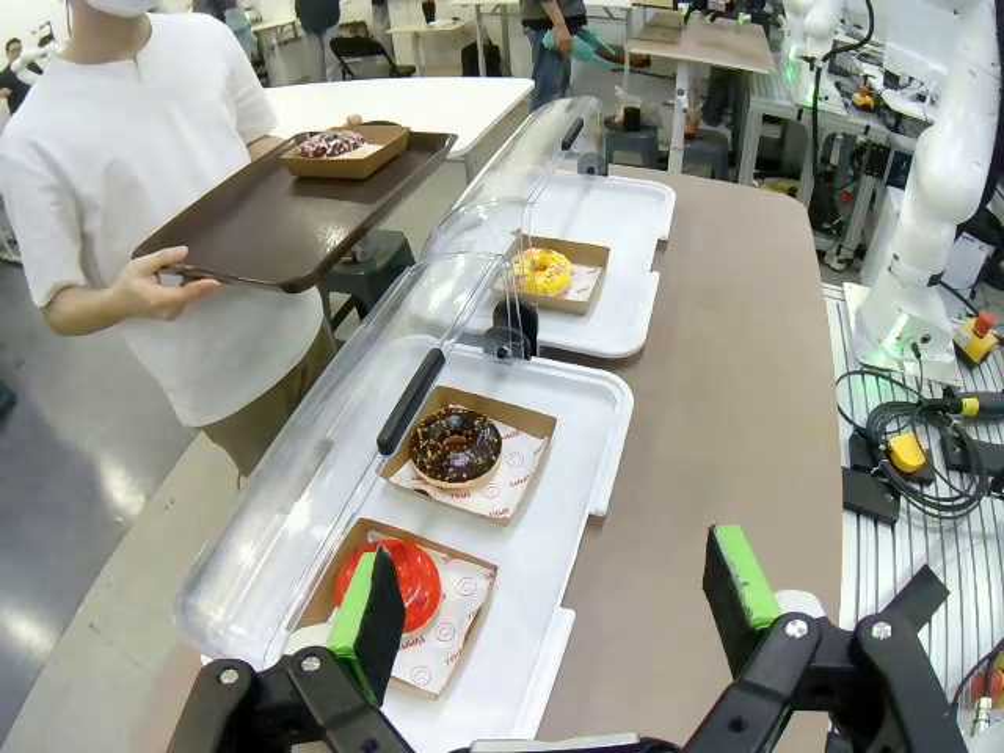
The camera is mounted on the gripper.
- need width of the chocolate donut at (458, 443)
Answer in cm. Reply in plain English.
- The chocolate donut at (458, 443) has a width of 9.0cm.
